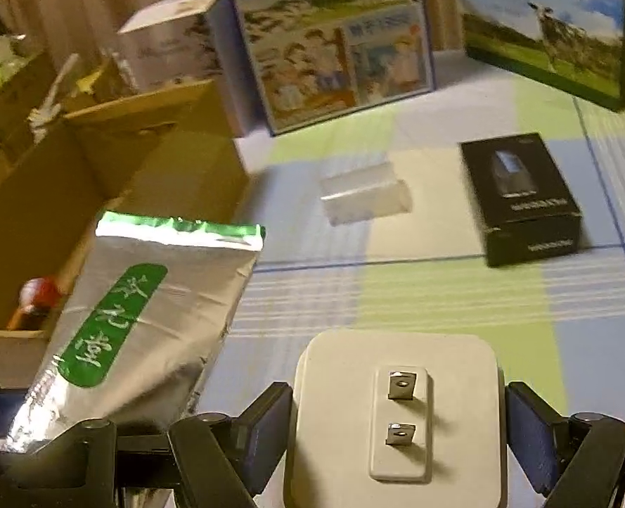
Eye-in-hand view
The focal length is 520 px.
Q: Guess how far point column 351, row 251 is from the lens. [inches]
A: 18.4 inches
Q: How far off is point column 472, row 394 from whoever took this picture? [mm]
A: 121 millimetres
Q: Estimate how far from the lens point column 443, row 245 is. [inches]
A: 17.4 inches
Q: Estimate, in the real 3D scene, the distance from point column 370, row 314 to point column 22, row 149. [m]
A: 1.235 metres
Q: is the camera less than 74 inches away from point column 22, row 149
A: yes
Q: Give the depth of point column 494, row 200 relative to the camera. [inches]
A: 15.7 inches
